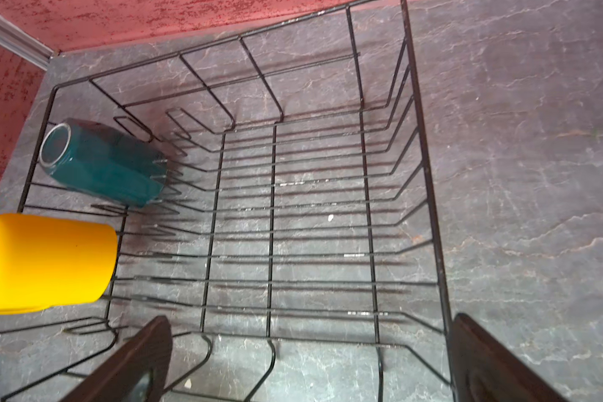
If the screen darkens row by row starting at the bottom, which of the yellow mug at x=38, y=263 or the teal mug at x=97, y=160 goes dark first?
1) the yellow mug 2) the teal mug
1
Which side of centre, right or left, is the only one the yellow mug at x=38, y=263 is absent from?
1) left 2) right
2
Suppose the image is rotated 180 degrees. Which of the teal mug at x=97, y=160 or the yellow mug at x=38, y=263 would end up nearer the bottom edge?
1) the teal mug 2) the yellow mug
1
